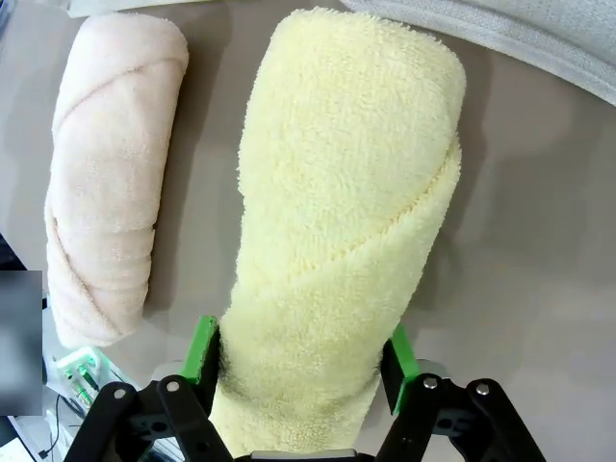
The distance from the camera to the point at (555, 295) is 5.3 inches.
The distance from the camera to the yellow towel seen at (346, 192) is 3.6 inches.
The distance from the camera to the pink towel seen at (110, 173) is 6.5 inches.
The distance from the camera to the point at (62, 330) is 7.5 inches.
